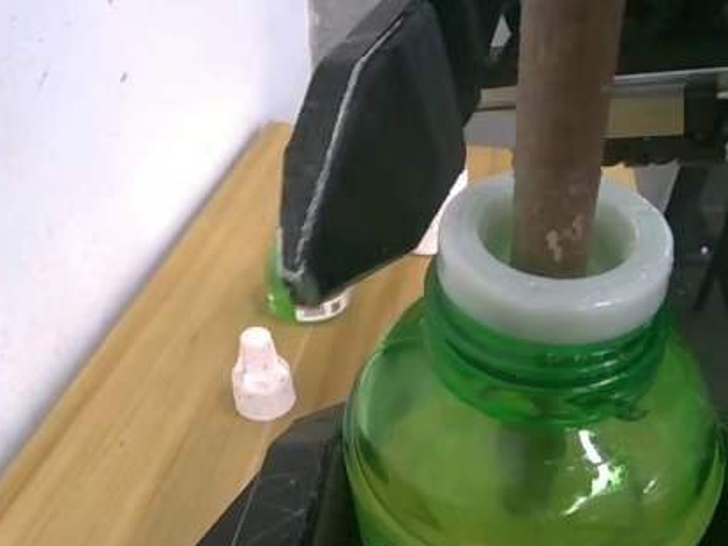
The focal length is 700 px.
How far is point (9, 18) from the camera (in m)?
0.27
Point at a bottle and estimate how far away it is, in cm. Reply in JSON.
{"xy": [532, 430], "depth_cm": 6.4}
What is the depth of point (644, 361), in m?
0.06
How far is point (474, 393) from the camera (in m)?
0.06
